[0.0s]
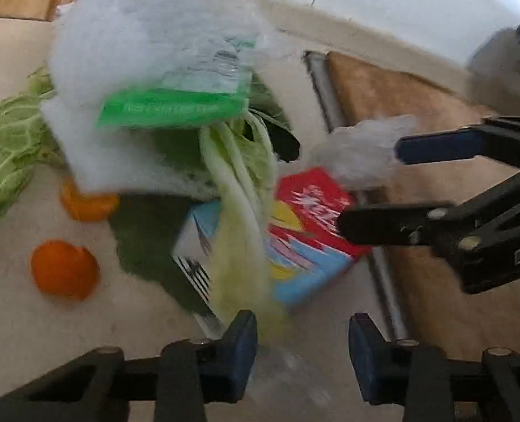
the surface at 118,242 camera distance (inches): 9.4
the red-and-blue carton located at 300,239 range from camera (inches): 9.1
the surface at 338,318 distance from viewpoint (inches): 10.1
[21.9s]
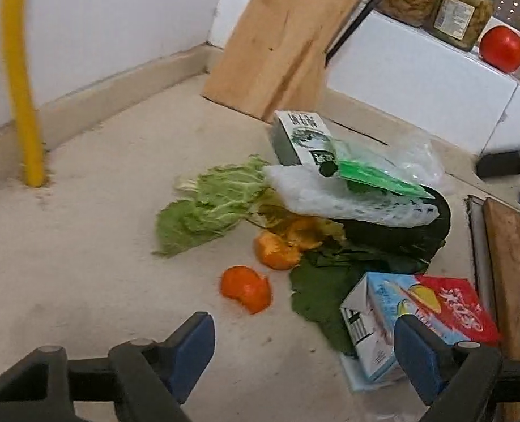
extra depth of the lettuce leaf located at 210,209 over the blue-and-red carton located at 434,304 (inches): 2.3
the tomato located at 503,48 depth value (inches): 19.2
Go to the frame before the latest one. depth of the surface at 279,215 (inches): 9.3
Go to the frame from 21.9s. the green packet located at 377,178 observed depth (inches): 11.7
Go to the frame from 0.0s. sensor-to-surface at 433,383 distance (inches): 3.0
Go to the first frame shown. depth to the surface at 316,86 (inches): 16.9
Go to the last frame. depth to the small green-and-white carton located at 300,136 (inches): 17.0
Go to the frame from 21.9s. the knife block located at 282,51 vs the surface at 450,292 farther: knife block located at 282,51
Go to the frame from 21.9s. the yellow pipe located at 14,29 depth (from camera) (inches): 10.3
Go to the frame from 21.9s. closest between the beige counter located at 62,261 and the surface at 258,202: beige counter located at 62,261
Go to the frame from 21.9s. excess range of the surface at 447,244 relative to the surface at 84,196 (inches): 3.3
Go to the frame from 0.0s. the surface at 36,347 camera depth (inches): 7.3
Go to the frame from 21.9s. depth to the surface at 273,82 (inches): 20.0
